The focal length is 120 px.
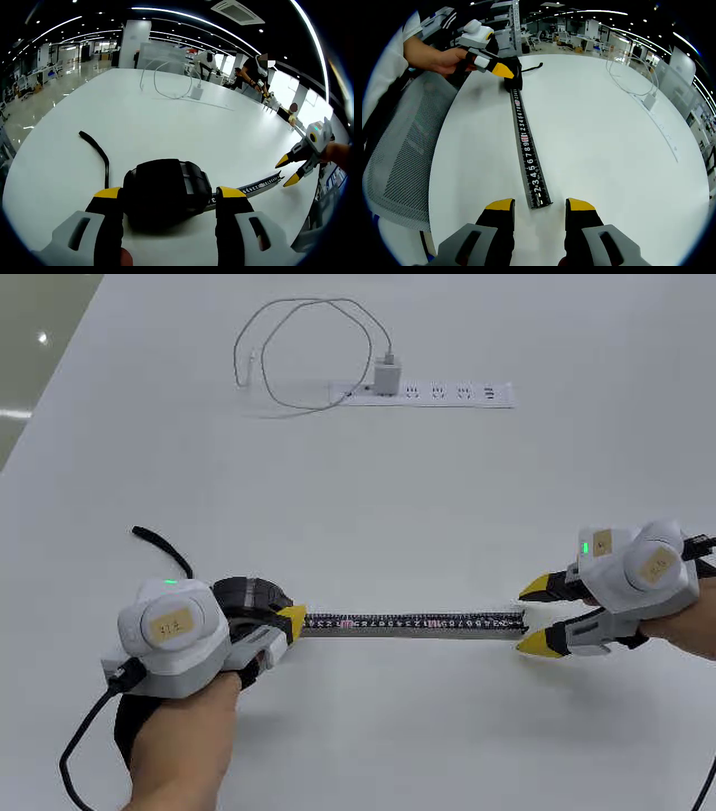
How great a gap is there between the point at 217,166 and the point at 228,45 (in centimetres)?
703.5

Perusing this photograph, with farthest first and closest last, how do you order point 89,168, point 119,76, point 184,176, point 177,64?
point 177,64 → point 119,76 → point 89,168 → point 184,176

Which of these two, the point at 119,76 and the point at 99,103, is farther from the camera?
the point at 119,76

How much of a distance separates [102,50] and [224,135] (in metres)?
6.281

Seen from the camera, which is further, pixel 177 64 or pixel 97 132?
pixel 177 64

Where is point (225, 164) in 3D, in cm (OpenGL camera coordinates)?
(10.8, -6.3, -22.7)

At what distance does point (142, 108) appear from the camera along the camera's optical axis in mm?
335

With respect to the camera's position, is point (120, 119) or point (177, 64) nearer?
point (120, 119)

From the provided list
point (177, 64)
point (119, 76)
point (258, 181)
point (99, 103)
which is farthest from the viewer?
point (177, 64)

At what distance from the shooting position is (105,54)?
12.529ft

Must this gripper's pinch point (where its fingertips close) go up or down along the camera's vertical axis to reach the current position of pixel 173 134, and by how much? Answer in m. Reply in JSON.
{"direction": "up", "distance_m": 0.060}

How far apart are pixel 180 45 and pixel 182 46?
228mm

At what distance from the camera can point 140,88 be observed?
462 mm

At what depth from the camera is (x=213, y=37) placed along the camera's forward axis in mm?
4042

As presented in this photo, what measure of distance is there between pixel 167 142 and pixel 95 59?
614.4 centimetres

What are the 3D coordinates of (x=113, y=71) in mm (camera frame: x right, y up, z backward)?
(-468, 490, -716)

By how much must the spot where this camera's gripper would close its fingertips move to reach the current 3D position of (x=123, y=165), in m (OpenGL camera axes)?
(-0.086, 0.008, -0.059)

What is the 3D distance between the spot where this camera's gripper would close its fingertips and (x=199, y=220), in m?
0.070

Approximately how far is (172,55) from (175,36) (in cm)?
586.7

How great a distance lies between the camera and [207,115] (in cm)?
39.4

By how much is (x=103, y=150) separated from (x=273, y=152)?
522 mm

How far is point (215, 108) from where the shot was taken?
1.599ft

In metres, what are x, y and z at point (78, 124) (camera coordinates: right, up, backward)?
(-0.236, 0.026, -0.217)

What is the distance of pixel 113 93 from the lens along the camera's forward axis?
0.384 metres

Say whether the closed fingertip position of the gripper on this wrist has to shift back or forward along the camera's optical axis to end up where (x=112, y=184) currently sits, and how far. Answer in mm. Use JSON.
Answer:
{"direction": "forward", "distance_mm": 28}

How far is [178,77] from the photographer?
83.1cm

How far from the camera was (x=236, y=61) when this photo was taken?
470.0 cm
